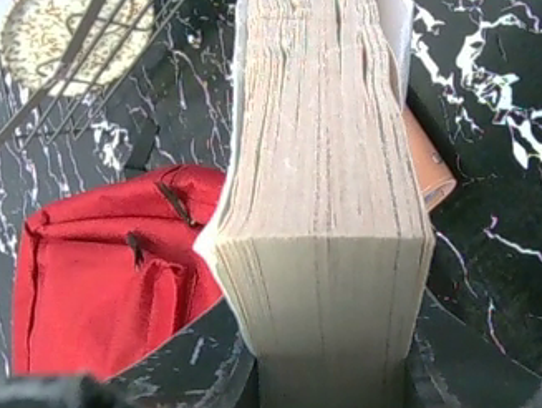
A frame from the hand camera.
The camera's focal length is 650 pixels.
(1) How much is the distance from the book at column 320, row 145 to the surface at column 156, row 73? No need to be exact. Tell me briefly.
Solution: They're about 538mm apart.
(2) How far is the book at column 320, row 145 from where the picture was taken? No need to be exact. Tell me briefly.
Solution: Estimated at 90mm.
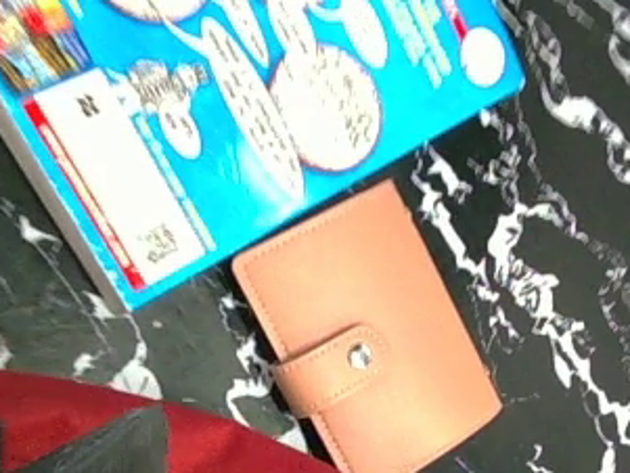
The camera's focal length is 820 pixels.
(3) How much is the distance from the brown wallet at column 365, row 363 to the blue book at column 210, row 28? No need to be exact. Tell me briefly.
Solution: They're about 130mm apart.
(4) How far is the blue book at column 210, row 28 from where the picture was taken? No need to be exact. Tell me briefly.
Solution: Estimated at 296mm.
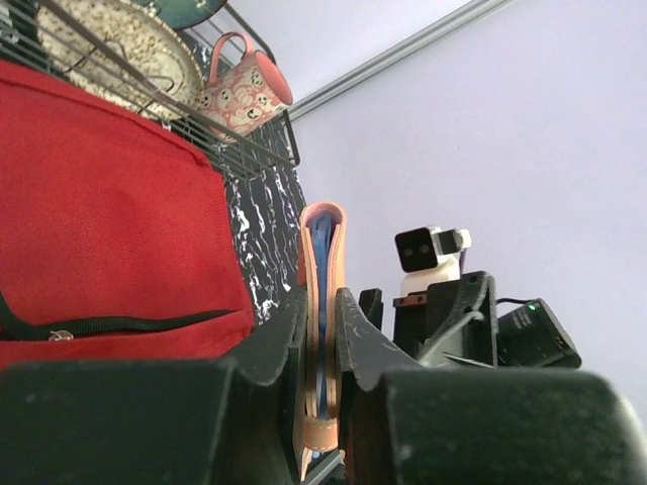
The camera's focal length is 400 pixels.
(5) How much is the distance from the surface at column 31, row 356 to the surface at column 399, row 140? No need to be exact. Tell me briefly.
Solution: They're about 794mm apart.
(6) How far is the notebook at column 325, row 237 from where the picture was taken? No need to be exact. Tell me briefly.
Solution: Estimated at 145mm.
